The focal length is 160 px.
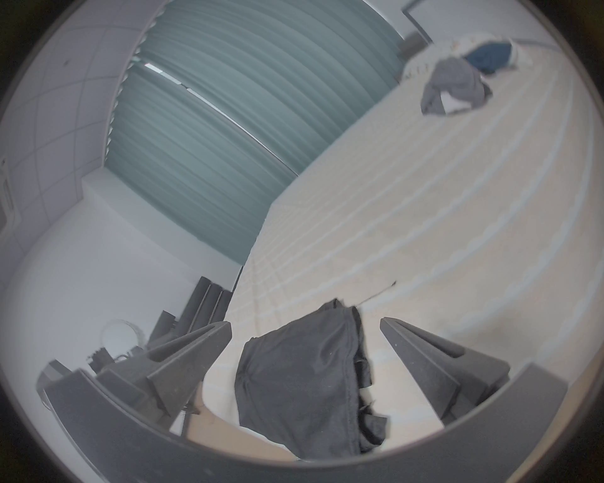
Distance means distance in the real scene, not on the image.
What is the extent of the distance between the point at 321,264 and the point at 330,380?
0.24 metres

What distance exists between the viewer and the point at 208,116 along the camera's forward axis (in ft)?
3.81

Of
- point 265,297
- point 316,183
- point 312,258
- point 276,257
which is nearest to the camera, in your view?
point 312,258

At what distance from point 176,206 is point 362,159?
2247 millimetres

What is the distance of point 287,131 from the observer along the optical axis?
1.28 metres

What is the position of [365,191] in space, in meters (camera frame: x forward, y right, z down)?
(0.405, 0.169, -0.134)

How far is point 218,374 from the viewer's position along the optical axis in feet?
1.34

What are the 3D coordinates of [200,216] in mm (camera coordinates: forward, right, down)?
(1885, -1304, -328)

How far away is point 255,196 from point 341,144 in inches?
43.87

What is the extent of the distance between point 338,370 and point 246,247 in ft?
7.21

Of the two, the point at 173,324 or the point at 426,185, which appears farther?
the point at 173,324

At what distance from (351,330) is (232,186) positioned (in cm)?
180.0

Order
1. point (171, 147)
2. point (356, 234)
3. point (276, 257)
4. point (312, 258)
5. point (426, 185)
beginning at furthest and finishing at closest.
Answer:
point (171, 147), point (276, 257), point (312, 258), point (356, 234), point (426, 185)

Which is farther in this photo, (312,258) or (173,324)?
(173,324)

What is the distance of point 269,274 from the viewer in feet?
1.87

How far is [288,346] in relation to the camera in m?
0.27

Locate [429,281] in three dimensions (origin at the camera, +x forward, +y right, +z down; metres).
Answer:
(0.175, 0.165, 0.051)

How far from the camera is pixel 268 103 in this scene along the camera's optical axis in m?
1.12

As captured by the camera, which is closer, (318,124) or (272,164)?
(318,124)

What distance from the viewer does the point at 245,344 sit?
14.48 inches

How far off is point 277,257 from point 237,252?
1.88 meters

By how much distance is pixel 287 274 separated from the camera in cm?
47.0

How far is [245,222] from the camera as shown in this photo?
193.8 cm
